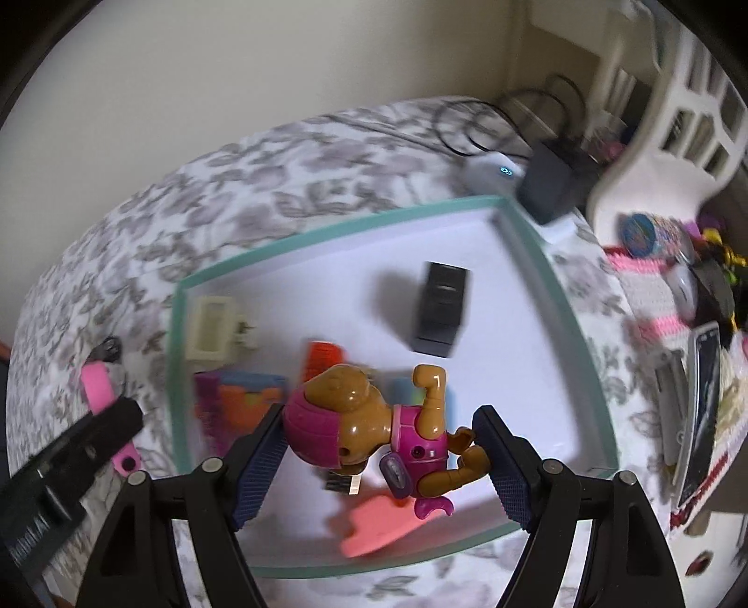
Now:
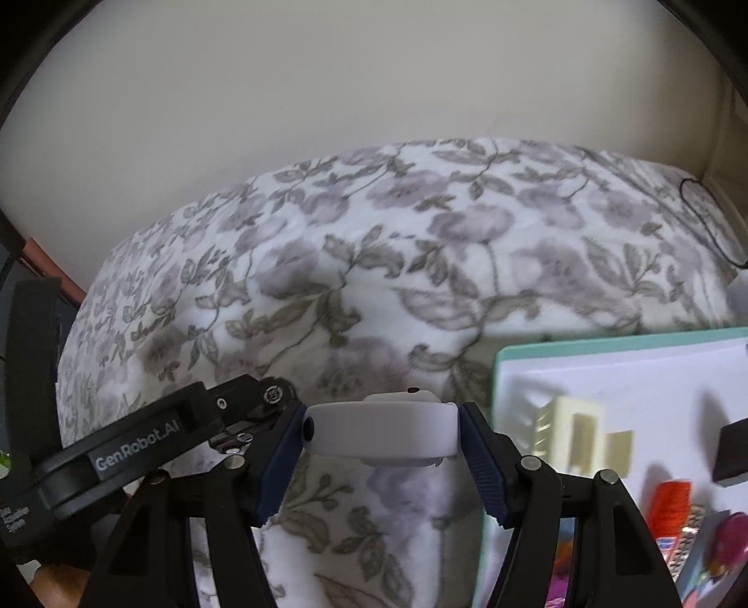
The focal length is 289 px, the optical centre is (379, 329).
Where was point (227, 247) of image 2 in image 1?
[93, 271]
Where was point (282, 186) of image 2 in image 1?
[123, 216]
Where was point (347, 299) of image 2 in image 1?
[140, 281]
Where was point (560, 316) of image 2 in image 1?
[230, 253]
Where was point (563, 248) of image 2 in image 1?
[258, 206]
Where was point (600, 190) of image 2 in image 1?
[320, 146]
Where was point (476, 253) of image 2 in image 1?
[202, 231]
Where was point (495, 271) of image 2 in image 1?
[208, 239]
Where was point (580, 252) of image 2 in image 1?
[269, 204]
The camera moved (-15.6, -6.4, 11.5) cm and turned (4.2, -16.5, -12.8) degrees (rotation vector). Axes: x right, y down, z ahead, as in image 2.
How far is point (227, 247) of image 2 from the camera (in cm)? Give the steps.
Same point in image 1: (93, 271)
Lens distortion: too large to triangulate
Depth ≈ 28.7 cm
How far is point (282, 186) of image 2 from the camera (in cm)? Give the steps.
Same point in image 1: (123, 216)
Lens distortion: too large to triangulate
Depth ≈ 31.8 cm
